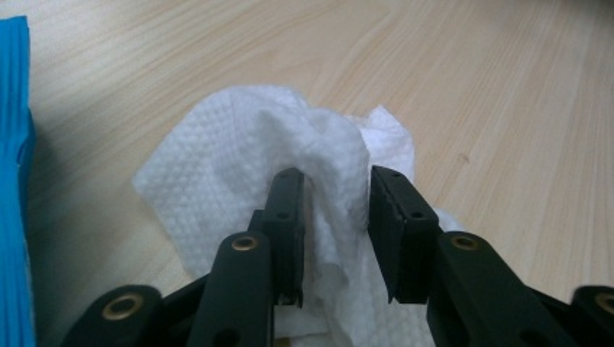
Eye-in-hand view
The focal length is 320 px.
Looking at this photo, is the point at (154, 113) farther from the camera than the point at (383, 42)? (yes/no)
No
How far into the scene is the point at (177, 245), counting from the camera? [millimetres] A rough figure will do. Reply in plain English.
98 mm, roughly.
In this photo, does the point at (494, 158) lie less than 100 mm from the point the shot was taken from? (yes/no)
No
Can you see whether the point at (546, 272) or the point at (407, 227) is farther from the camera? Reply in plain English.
The point at (546, 272) sits farther back.
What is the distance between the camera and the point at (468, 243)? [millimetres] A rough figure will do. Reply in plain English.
Somewhere near 68 mm.
